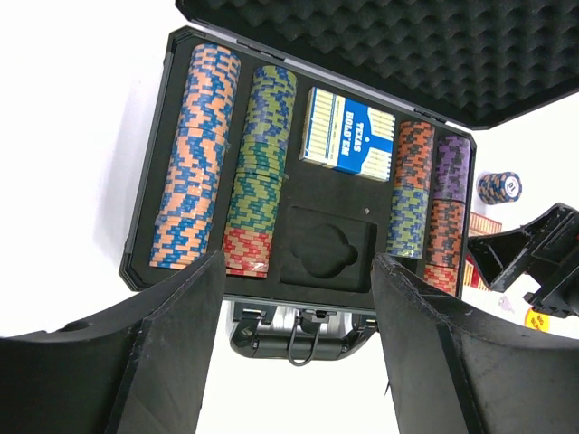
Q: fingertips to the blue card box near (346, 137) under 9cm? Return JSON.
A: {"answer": false}
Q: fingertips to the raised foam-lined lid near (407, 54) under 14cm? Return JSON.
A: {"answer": false}
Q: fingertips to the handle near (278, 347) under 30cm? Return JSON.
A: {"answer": true}
